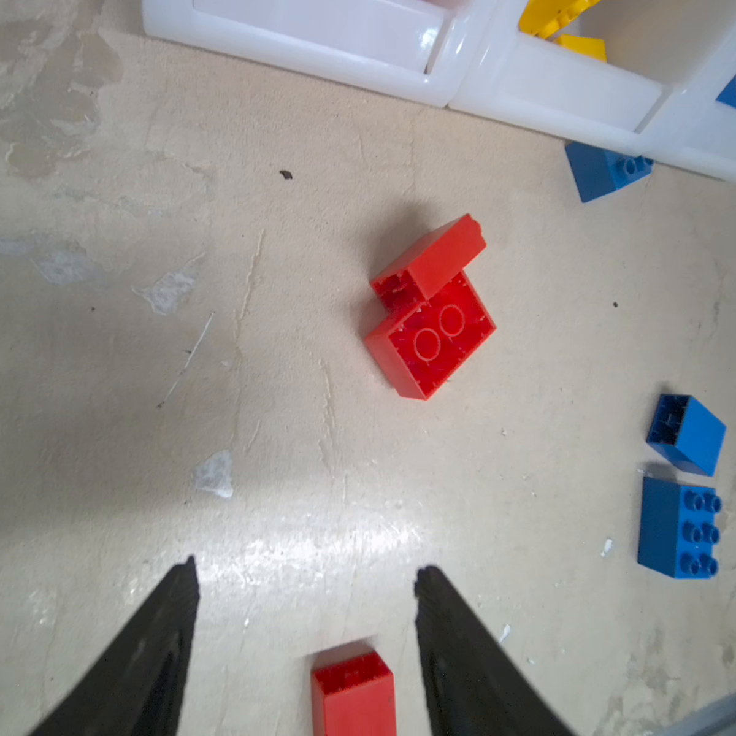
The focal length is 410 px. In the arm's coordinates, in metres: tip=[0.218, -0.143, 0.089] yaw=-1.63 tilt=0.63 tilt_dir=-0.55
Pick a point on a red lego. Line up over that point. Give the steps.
Red lego: at (351, 686)
Spot straight below the gripper: (244, 509)
Error right in the image ≈ 0.041 m
Error up in the image ≈ -0.066 m
Image right, in the arm's axes = (cos(yaw), sin(yaw)) = (cos(-1.63), sin(-1.63)) = (-0.059, -0.998)
Image up, in the arm's axes = (-sin(yaw), cos(yaw)) = (0.998, -0.059)
Move = error right × image right + error up × image up = 0.041 × (-0.059, -0.998) + (-0.066) × (0.998, -0.059) = (-0.068, -0.037) m
New position = tip + move = (0.218, -0.143) + (-0.068, -0.037) = (0.150, -0.180) m
Length of the move = √((-0.068)² + (-0.037)²) = 0.077 m
Already lined up (within 0.02 m)? 0.077 ≥ 0.02, so no
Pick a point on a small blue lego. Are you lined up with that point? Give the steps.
Small blue lego: at (678, 530)
Spot straight below the gripper: (244, 509)
Error right in the image ≈ 0.232 m
Error up in the image ≈ -0.026 m
Image right, in the arm's axes = (cos(yaw), sin(yaw)) = (cos(-1.63), sin(-1.63)) = (-0.059, -0.998)
Image up, in the arm's axes = (-sin(yaw), cos(yaw)) = (0.998, -0.059)
Move = error right × image right + error up × image up = 0.232 × (-0.059, -0.998) + (-0.026) × (0.998, -0.059) = (-0.040, -0.230) m
New position = tip + move = (0.218, -0.143) + (-0.040, -0.230) = (0.178, -0.373) m
Length of the move = √((-0.040)² + (-0.230)²) = 0.233 m
Lined up (within 0.02 m)? 0.233 ≥ 0.02, so no
